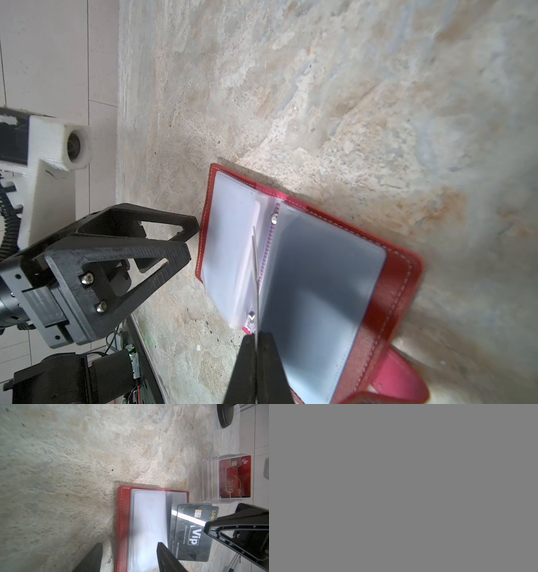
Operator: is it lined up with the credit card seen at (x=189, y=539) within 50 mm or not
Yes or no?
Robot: No
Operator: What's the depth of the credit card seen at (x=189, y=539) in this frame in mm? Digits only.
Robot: 148
